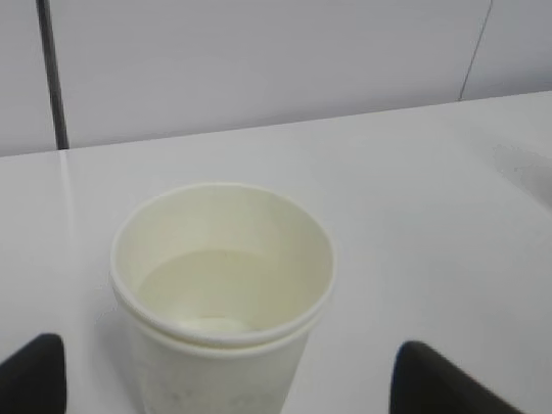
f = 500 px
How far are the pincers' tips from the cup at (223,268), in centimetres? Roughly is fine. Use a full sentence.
Distance from the claw tips to the cup at (223,268) is estimated at 8cm.
